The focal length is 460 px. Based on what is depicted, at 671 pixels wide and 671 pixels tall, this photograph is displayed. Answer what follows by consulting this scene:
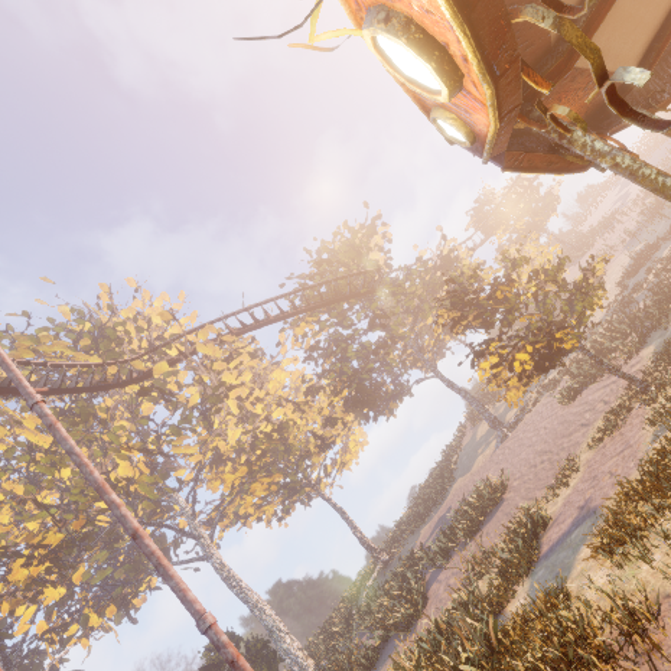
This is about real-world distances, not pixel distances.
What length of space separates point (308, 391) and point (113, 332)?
14.4m

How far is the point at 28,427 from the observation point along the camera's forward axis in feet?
97.1

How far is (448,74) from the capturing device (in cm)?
158

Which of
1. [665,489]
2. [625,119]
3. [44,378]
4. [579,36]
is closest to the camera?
[579,36]

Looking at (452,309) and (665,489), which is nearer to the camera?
(665,489)

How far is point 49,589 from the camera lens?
28.4 m

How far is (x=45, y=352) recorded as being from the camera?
112ft

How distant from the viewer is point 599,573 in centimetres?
737

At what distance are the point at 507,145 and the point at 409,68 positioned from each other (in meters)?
0.95

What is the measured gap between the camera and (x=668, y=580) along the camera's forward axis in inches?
218

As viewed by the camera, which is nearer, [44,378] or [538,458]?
[538,458]

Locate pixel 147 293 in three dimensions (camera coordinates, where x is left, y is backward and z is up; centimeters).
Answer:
(1568, -4101, 342)

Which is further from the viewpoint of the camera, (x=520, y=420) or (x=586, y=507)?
(x=520, y=420)

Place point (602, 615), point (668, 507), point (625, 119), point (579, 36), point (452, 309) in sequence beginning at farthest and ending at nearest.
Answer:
point (452, 309) > point (668, 507) > point (602, 615) > point (625, 119) > point (579, 36)

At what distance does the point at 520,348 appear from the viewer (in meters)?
13.4

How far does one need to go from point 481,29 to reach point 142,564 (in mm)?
44592

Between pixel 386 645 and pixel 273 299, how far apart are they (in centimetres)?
1960

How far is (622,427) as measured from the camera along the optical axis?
14155 mm

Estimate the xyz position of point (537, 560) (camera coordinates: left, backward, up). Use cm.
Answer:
(-542, -1165, -604)

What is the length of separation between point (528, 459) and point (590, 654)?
16121 mm

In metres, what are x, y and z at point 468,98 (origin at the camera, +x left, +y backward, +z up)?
(-0.52, -1.78, 0.91)

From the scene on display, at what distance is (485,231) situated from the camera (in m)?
48.3

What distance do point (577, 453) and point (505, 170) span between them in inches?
672
